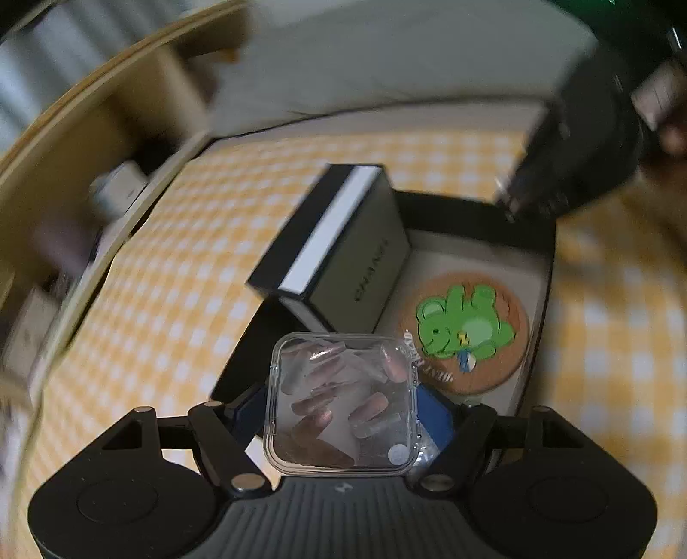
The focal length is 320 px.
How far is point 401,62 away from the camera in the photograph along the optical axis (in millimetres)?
362

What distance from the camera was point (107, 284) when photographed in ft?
1.348

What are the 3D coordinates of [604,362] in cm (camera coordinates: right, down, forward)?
(17.4, 3.3, 15.7)

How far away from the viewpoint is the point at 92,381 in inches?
12.41

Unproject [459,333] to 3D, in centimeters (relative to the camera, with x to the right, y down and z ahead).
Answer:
(7.9, 1.4, 20.6)

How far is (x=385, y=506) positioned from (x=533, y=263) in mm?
210

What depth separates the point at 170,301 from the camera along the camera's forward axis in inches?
13.31

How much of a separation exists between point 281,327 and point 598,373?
0.730 feet

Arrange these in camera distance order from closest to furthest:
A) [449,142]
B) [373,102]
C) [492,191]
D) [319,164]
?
[492,191], [449,142], [319,164], [373,102]

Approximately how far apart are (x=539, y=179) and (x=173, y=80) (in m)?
0.711

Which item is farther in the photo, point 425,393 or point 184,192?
point 184,192

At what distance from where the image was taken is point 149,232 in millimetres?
439

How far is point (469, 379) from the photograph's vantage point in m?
0.188

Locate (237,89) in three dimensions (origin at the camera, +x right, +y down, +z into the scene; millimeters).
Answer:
(-202, -428, 481)

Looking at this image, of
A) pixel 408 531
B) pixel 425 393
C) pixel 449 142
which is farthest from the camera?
pixel 449 142

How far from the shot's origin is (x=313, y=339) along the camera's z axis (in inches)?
5.79

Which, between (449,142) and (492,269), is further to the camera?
(449,142)

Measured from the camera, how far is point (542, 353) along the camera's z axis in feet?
0.594

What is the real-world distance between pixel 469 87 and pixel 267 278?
1.362 feet

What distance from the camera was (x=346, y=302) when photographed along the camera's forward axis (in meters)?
0.193

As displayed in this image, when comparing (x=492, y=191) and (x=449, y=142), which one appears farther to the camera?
(x=449, y=142)

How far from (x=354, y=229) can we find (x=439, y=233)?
84mm

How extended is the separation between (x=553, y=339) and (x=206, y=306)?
0.315m
